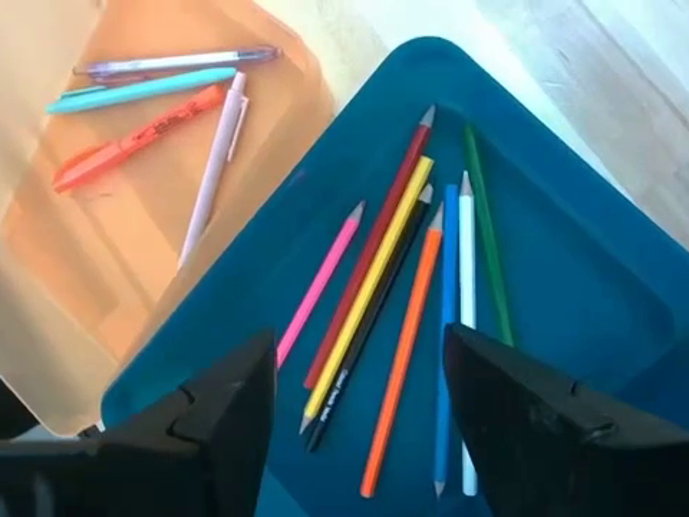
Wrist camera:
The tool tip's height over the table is 6.0 inches.
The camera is 10.1 inches above the table.
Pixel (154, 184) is 0.0 inches above the table.
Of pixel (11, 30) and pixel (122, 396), pixel (11, 30) is lower.
